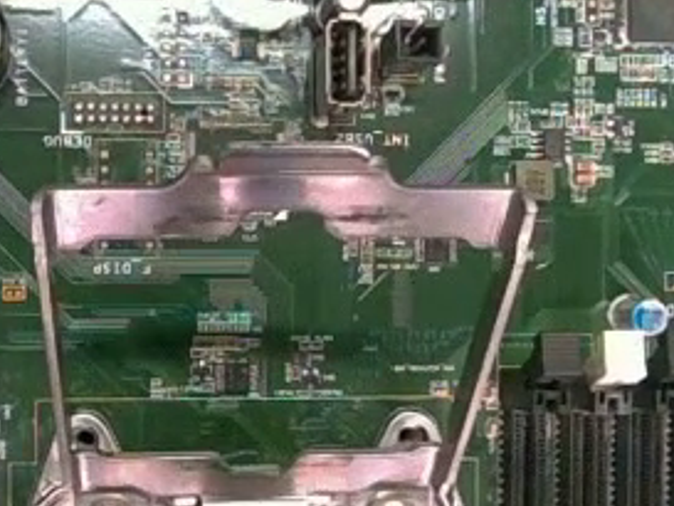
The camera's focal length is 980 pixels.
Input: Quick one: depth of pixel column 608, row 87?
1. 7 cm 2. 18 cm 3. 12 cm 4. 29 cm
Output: 2
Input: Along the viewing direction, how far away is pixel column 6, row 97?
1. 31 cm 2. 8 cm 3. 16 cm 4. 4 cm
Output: 3
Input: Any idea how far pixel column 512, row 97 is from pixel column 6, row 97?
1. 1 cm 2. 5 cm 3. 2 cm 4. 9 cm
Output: 4
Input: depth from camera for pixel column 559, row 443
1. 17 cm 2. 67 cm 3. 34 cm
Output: 1
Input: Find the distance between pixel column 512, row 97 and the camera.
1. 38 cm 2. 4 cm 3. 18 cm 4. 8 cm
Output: 3
